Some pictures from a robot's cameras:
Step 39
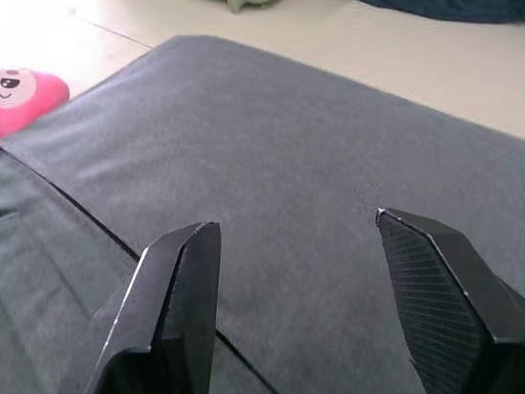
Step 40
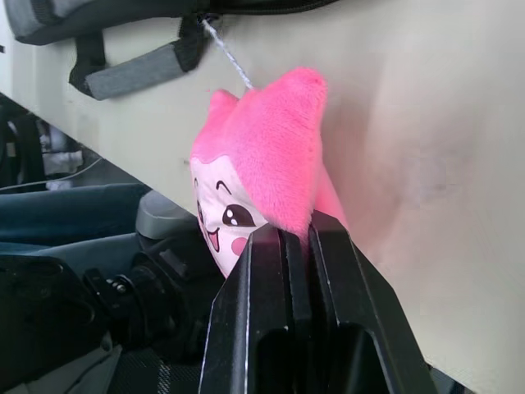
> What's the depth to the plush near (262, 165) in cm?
It's roughly 8.3 cm from the lens.
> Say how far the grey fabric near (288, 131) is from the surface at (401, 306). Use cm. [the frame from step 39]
That's roughly 16.1 cm.
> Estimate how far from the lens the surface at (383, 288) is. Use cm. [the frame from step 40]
Approximately 6.4 cm.
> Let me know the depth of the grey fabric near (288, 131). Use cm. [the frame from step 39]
Roughly 23.2 cm from the viewpoint.
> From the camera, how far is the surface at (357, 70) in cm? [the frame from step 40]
It's about 14.4 cm away.
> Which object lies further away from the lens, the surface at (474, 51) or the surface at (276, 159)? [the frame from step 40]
It's the surface at (474, 51).
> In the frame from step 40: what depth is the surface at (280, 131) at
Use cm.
About 8.5 cm from the camera.
